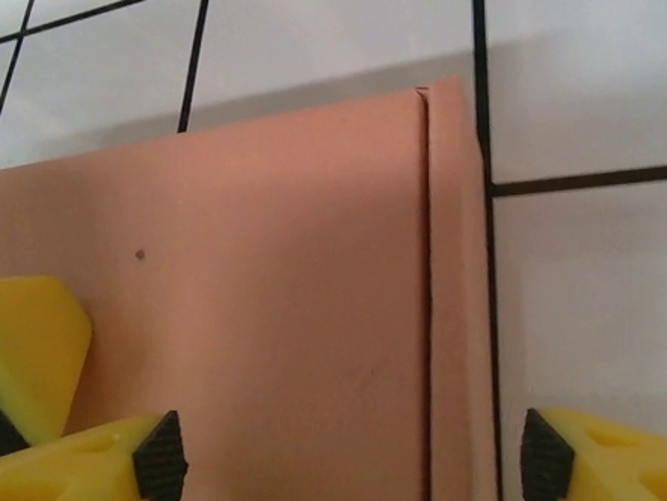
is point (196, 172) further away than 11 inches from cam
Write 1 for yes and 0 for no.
0

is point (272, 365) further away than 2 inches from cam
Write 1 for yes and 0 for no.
1

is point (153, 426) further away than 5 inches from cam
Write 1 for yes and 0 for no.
0

